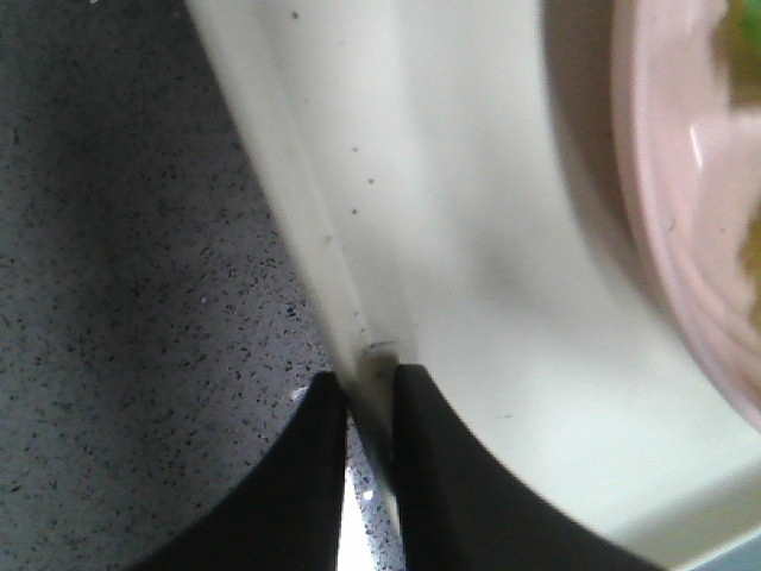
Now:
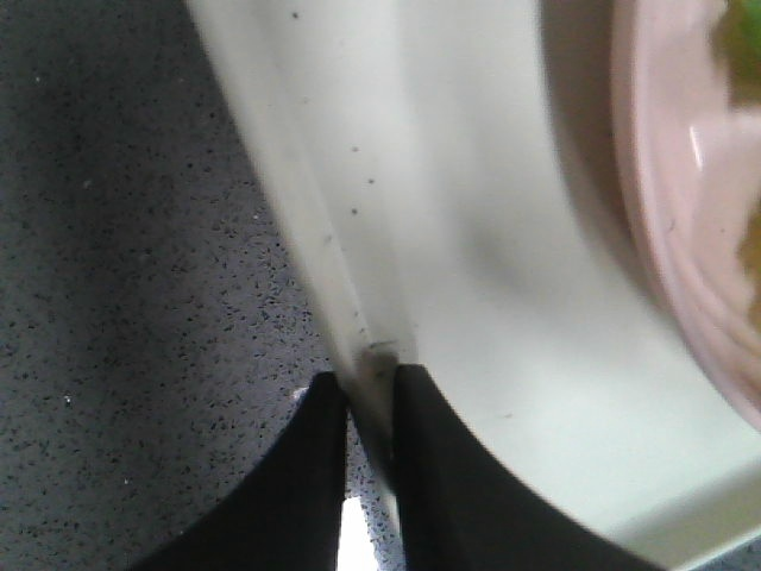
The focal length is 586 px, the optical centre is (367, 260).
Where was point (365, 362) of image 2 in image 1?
moved
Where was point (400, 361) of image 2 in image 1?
moved
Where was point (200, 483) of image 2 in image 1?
[151, 242]
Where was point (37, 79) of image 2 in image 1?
out of view
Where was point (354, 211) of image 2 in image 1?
moved
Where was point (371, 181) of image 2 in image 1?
moved
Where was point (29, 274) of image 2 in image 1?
out of view
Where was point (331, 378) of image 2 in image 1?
on the gripper
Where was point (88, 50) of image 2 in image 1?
out of view
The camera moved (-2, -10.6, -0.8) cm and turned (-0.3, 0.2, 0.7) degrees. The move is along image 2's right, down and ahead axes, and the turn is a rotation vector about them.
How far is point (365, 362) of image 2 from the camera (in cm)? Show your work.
Same point in image 1: it moved, so can't triangulate
Estimated depth: about 12.9 cm
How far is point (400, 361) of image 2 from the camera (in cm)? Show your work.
Same point in image 1: it moved, so can't triangulate
Estimated depth: about 14.0 cm
